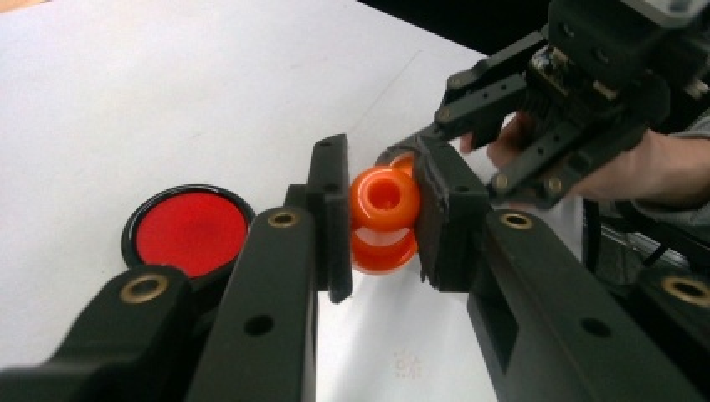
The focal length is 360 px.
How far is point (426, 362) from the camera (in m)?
0.191
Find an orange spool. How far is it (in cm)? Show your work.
Position in the image: (385, 200)
Endpoints: (383, 167), (387, 272)
Size in pixels = √((387 − 383)² + (272 − 167)²) = 105 px
True size ≈ 3.0 cm
Depth = focal length × true size / size in pixels = 360 × 3.0 / 105 = 10.3 cm
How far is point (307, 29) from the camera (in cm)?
39.5
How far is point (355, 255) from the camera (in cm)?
10.3
